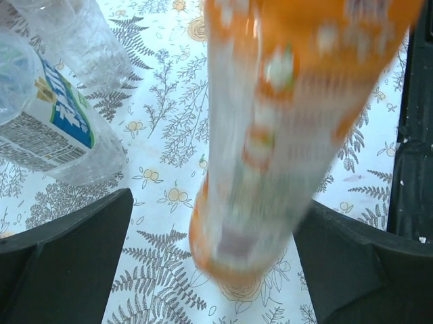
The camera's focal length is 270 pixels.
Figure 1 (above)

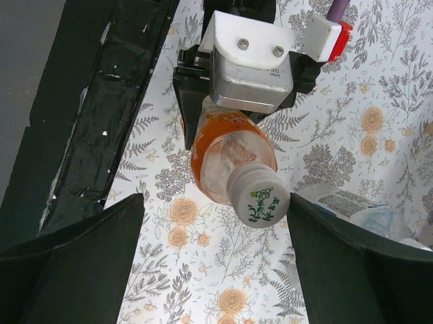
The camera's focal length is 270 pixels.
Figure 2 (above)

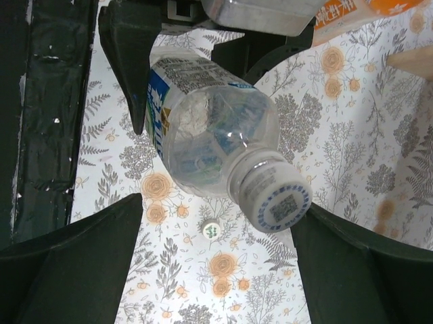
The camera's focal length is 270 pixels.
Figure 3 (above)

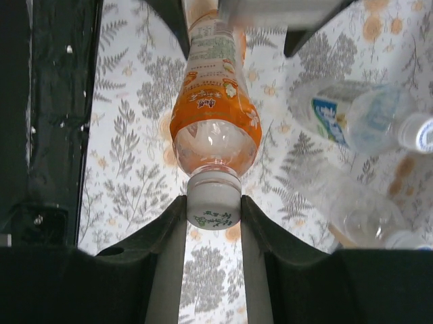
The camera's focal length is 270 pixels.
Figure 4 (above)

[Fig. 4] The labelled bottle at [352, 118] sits 0.255 metres from the camera.
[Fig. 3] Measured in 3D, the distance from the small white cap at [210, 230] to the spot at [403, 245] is 0.341 metres.
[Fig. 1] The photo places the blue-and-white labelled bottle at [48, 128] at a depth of 0.170 metres.
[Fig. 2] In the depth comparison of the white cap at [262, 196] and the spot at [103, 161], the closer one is the white cap at [262, 196].
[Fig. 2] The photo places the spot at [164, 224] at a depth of 0.391 metres.
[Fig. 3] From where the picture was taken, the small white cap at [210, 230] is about 0.405 metres away.
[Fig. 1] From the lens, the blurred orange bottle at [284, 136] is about 0.082 metres away.
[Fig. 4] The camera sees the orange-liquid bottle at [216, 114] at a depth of 0.145 metres.
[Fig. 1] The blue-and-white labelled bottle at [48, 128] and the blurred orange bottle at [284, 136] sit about 0.156 metres from each other.
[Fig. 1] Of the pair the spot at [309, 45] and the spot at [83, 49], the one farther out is the spot at [83, 49].
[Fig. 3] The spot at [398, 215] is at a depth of 0.493 metres.
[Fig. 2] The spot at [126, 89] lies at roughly 0.358 metres from the camera.
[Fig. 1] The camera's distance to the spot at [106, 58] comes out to 0.285 metres.
